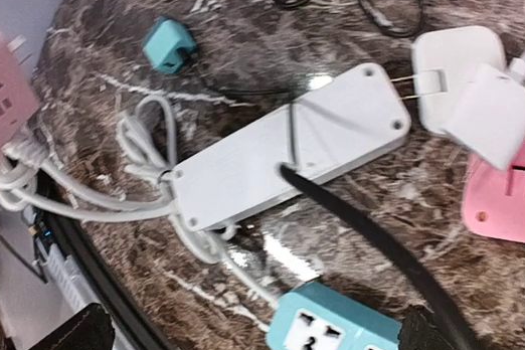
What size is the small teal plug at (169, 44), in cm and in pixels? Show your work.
True size ≈ 5.0 cm
Endpoints: (152, 67), (184, 25)
Size in pixels = √((184 - 152)² + (67 - 25)²) = 53 px
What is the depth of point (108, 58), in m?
0.408
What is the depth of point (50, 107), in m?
0.503
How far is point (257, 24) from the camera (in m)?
0.278
